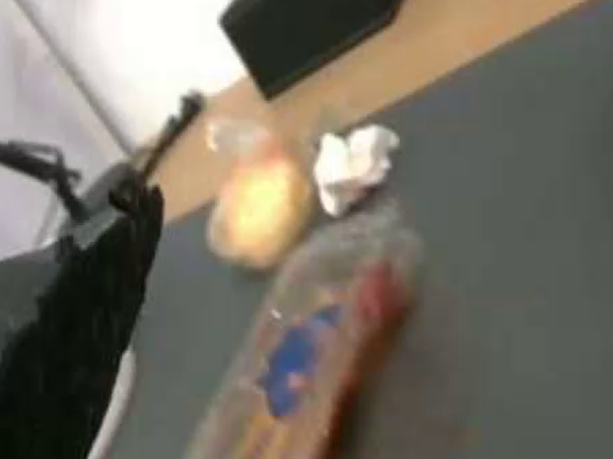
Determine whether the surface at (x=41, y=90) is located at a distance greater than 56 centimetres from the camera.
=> yes
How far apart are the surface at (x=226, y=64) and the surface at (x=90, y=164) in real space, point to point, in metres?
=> 0.316 metres
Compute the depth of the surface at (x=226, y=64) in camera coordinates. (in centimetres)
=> 98.1 centimetres
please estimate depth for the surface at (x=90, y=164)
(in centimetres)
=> 115.5 centimetres
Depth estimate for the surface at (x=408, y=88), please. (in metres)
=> 0.558 metres
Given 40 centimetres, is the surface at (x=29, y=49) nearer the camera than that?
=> no
